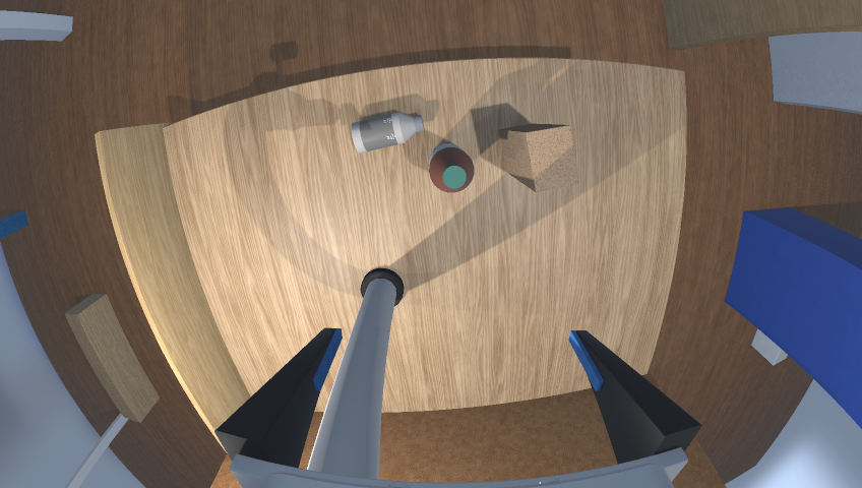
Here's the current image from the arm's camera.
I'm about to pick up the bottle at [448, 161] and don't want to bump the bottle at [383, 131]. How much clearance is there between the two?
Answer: 1.4 inches.
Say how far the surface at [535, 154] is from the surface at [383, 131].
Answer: 10.1 inches.
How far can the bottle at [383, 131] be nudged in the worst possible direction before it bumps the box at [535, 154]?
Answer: 5.4 inches.
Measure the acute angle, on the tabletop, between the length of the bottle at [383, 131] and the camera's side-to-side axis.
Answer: 11 deg.
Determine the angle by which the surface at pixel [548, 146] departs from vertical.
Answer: 90 deg.
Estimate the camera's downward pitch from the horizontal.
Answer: 70 deg.
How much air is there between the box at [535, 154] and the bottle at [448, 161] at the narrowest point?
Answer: 2.8 inches.
